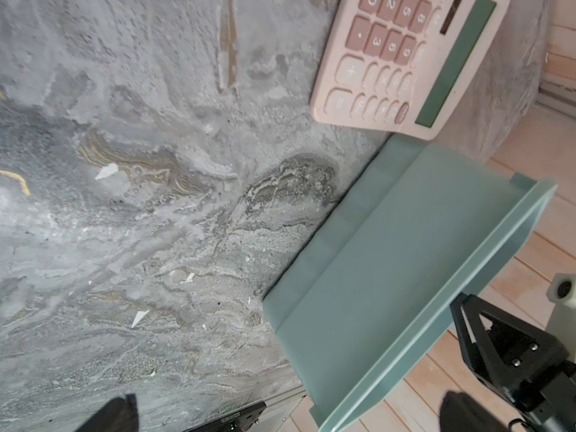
Up or down in the image to point at the pink calculator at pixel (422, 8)?
Options: up | down
up
how far is the pink calculator off the gripper centerline, left or right?
Options: left by 9.4cm | right by 9.4cm
right by 9.4cm
Depth reading at the pink calculator?
Options: 22.5cm | 13.4cm
22.5cm
